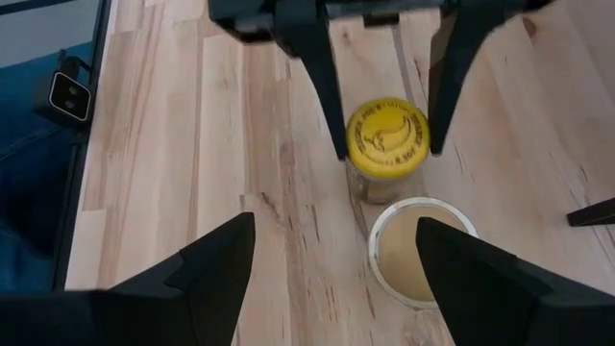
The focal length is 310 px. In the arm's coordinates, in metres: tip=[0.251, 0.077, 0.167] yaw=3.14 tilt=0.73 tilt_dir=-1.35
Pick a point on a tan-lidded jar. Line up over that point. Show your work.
Tan-lidded jar: at (399, 252)
Going straight down, the gripper lands at: (359, 264)
Gap right in the picture: about 0.025 m
Gap up in the picture: about -0.001 m
Picture right, in the arm's axes = (cos(yaw), sin(yaw)) = (cos(3.14), sin(3.14)) = (-1.000, 0.002)
Picture up, in the arm's axes = (-sin(yaw), cos(yaw)) = (-0.002, -1.000)
Move = gap right * picture right + gap up * picture up = 0.025 * (-1.000, 0.002) + (-0.001) * (-0.002, -1.000) = (-0.025, 0.001) m
New position = tip + move = (0.251, 0.077) + (-0.025, 0.001) = (0.226, 0.078) m
Distance to move = sqrt((-0.025)^2 + 0.001^2) = 0.025 m
Lined up before the move (within 0.02 m)? 0.025 >= 0.02, so no
